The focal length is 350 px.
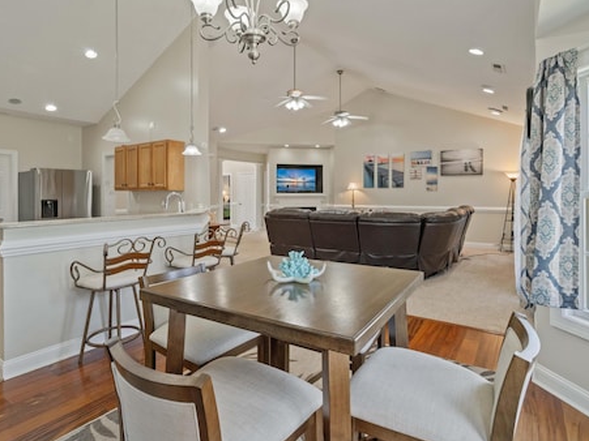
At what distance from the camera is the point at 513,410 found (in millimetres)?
969

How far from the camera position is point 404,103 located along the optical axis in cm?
876

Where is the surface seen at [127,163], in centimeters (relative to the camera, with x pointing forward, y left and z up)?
(571, 269, 93)

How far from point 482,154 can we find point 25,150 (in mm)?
9129

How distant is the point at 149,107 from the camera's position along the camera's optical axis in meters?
5.59

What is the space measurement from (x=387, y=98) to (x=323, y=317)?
8.86 meters

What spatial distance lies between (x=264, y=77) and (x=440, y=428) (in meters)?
6.64

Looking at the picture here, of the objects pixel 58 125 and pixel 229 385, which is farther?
pixel 58 125

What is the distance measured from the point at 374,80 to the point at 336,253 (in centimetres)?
423

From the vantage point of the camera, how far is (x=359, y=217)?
503cm

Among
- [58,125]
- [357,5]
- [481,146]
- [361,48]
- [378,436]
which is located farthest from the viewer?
[481,146]

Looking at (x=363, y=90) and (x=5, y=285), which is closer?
(x=5, y=285)

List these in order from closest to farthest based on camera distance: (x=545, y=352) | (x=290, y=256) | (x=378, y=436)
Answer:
(x=378, y=436) < (x=290, y=256) < (x=545, y=352)

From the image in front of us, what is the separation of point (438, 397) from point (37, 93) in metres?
6.77

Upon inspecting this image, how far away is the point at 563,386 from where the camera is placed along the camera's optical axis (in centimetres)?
220

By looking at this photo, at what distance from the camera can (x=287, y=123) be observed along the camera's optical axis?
9664mm

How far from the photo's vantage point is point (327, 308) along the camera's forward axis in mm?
1301

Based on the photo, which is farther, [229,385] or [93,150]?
[93,150]

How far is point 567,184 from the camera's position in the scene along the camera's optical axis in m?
2.09

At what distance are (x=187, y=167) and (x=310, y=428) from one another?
4587mm

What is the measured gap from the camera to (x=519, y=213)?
2439 mm

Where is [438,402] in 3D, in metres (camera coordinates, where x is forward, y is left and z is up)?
(1.17, -0.46, -0.58)

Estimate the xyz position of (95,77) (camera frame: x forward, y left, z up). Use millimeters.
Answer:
(5592, 3173, 2298)
